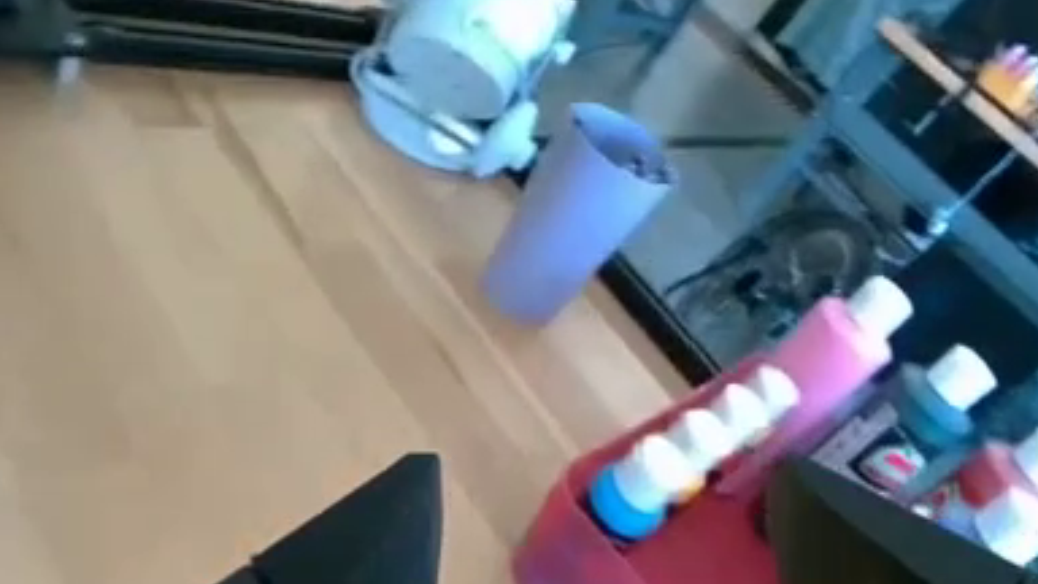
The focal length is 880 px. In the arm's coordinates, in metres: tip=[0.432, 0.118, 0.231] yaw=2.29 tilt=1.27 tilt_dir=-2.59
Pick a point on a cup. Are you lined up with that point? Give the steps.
Cup: pixel (571, 212)
Where the gripper would land if lowered vertically: below the picture
Gap right in the picture ≈ 0.101 m
Gap up in the picture ≈ 0.375 m
Picture right, in the arm's axes = (cos(yaw), sin(yaw)) = (cos(2.29), sin(2.29)) = (-0.659, 0.752)
Picture up, in the arm's axes = (-sin(yaw), cos(yaw)) = (-0.752, -0.659)
Move = gap right * picture right + gap up * picture up = 0.101 * (-0.659, 0.752) + 0.375 * (-0.752, -0.659) = (-0.349, -0.171) m
New position = tip + move = (0.432, 0.118) + (-0.349, -0.171) = (0.083, -0.053) m
Length of the move = sqrt((-0.349)^2 + (-0.171)^2) = 0.389 m
Lined up (within 0.02 m)? 0.389 >= 0.02, so no
